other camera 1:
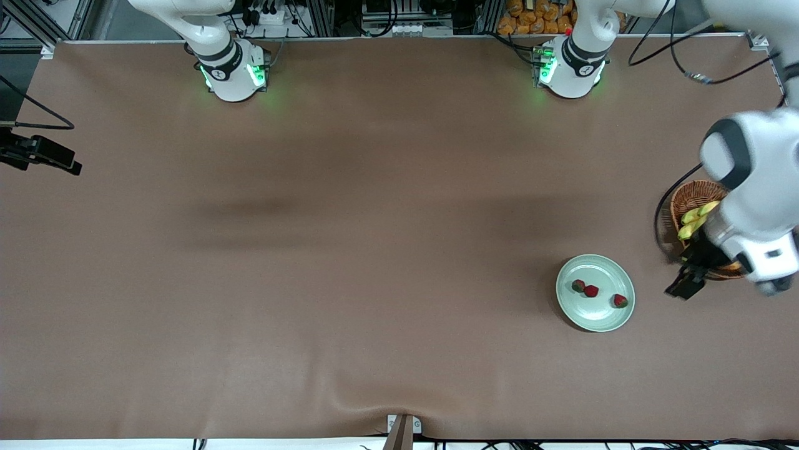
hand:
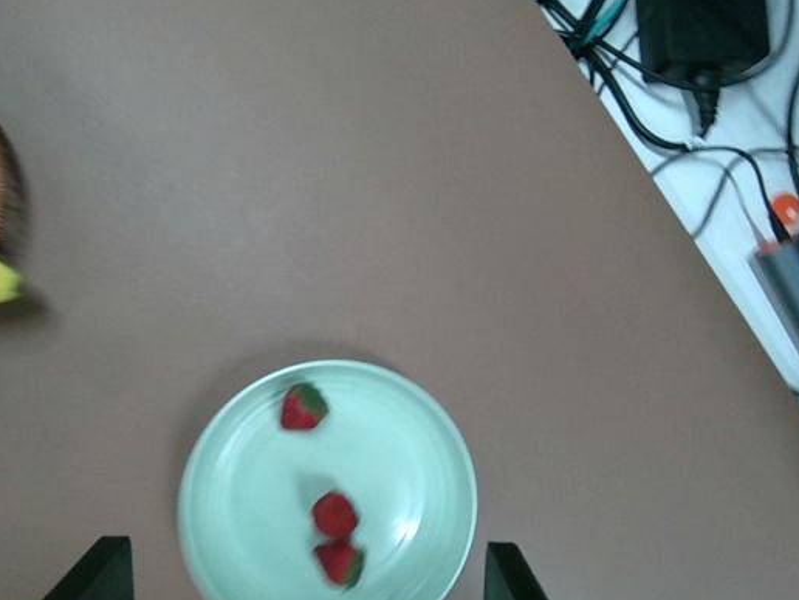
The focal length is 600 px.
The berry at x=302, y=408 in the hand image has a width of 1in.
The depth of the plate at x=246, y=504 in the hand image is 16in.
